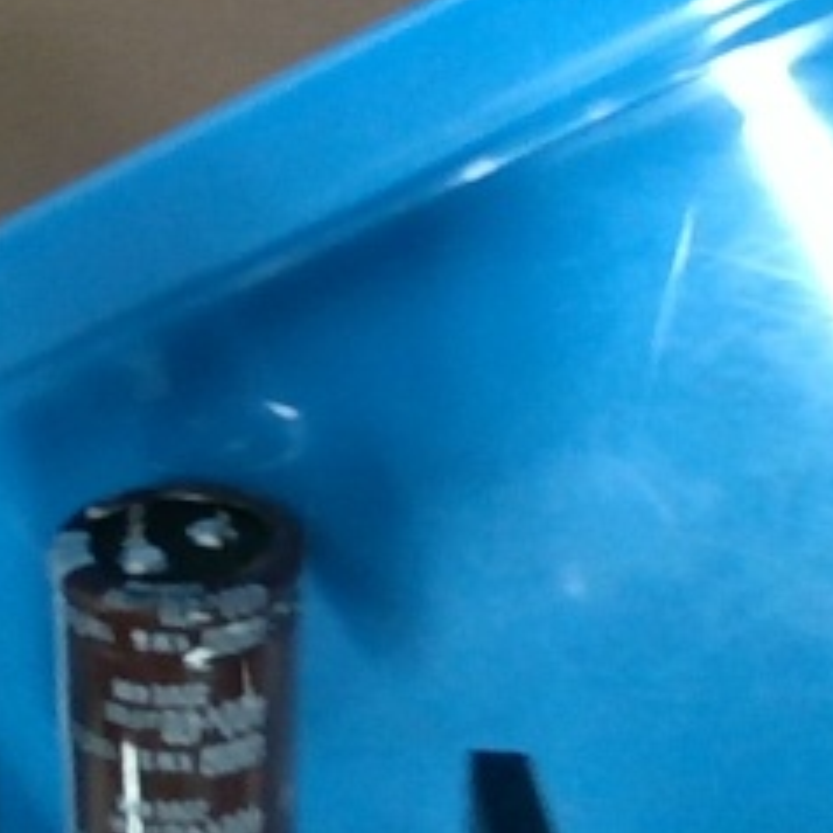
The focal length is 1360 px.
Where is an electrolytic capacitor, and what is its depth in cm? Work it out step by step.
Pixel: (183, 694)
Opposite edges: (64, 701), (292, 701)
Apparent span = 292 - 64 = 228 px
Real span ≈ 2.5 cm
Distance = focal length * real span / apparent span = 1360 * 2.5 / 228 = 14.9 cm
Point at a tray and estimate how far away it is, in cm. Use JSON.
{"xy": [229, 169], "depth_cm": 12.2}
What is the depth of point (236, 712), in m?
0.145
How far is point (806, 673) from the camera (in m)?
0.171
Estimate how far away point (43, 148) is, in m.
0.158
